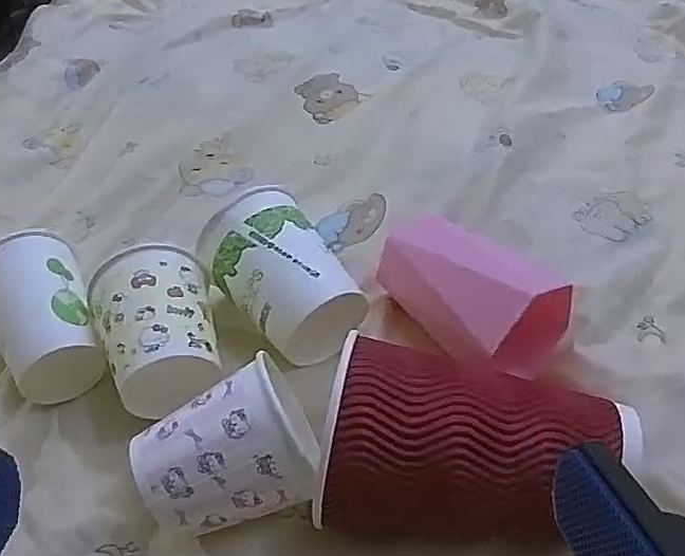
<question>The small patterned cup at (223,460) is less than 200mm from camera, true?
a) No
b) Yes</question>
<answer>a) No</answer>
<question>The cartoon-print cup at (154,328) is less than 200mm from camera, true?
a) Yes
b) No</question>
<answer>b) No</answer>
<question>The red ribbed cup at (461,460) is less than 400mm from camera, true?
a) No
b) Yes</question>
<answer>b) Yes</answer>
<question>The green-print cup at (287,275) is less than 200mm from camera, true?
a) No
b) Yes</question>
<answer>a) No</answer>
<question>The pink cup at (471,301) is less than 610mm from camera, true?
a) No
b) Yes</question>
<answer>b) Yes</answer>
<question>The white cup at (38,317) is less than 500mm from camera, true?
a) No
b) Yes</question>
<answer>b) Yes</answer>
